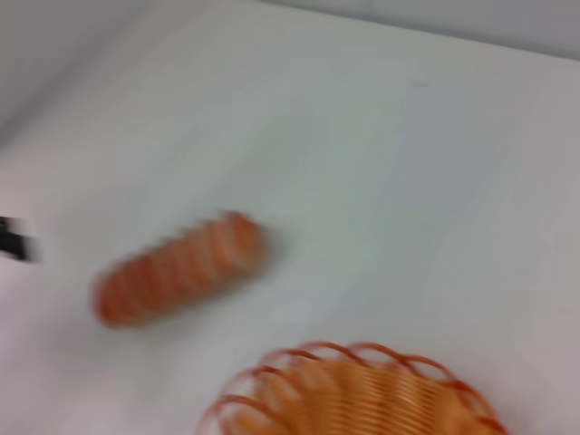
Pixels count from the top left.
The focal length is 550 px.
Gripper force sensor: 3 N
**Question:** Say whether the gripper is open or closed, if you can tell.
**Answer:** I can't tell, because not enough of the gripper is in view.

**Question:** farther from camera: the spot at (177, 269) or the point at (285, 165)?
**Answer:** the point at (285, 165)

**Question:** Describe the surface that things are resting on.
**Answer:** A plain white surface

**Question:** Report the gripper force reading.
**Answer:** 3 N

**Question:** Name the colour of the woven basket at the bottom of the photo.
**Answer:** The woven basket is orange.

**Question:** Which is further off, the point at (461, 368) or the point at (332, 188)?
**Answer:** the point at (332, 188)

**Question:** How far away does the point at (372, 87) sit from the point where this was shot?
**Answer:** 49.1cm

